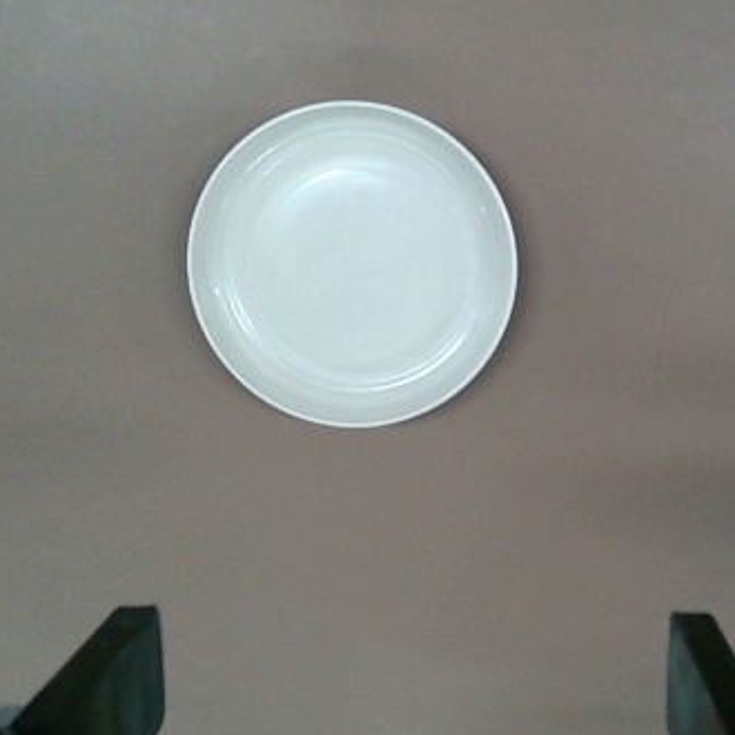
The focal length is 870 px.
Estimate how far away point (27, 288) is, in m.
0.546
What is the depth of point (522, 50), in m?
0.522
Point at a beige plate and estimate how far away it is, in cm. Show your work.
Position in the image: (353, 261)
Opposite edges: (188, 263), (517, 263)
Apparent size = 517 − 188 = 329 px
Real size ≈ 20.0 cm
Depth = focal length × real size ÷ apparent size = 870 × 20.0 ÷ 329 = 52.9 cm
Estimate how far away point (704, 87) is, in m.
0.527
